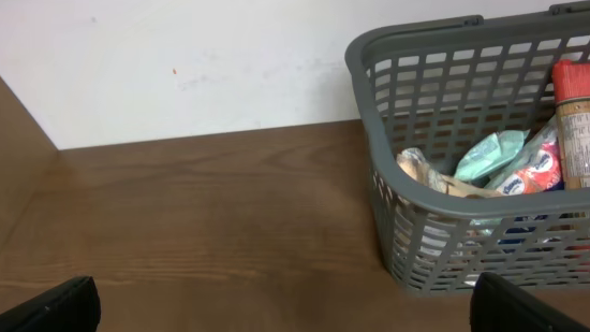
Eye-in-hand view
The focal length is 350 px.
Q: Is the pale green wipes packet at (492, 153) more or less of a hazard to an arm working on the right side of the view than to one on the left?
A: More
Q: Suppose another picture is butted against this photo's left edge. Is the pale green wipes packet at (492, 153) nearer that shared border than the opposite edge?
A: No
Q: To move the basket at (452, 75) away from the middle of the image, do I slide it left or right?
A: Right
